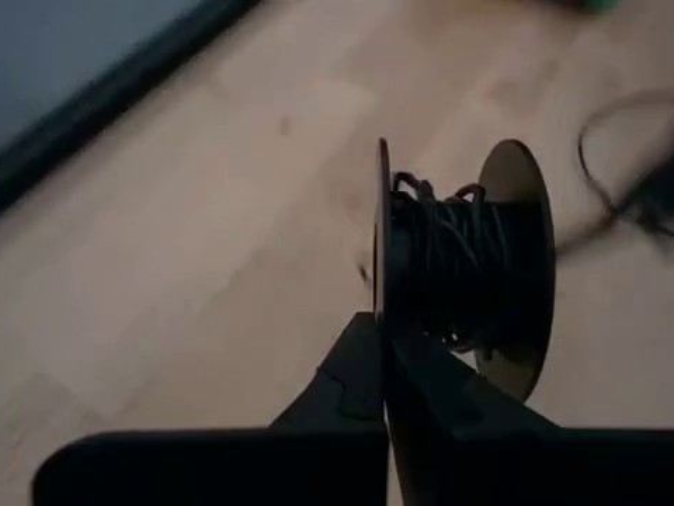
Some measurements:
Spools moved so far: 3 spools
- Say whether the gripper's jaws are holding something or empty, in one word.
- holding
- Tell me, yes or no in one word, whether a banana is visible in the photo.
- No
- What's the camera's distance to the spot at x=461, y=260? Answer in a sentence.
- From the lens, the spot at x=461, y=260 is about 0.114 m away.
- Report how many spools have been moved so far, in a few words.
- 3 spools
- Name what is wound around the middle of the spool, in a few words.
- a dark cord
